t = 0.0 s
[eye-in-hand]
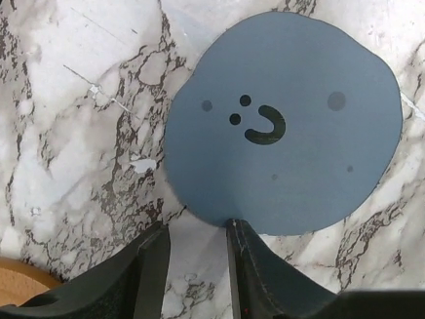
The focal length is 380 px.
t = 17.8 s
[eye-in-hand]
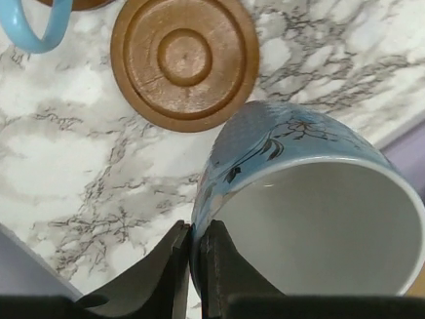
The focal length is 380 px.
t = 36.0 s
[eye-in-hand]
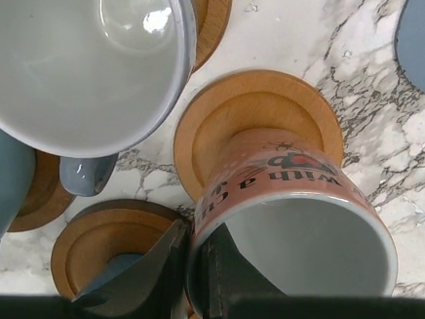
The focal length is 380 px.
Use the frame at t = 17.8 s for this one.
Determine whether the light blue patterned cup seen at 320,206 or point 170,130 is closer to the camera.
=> light blue patterned cup seen at 320,206
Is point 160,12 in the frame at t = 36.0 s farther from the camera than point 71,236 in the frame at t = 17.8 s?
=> no
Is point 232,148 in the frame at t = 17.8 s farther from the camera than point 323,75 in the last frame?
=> no
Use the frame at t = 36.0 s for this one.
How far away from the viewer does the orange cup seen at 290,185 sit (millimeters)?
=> 112
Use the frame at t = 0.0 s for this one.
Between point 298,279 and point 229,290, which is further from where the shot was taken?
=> point 229,290
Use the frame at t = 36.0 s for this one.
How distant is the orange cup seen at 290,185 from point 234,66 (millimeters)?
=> 100
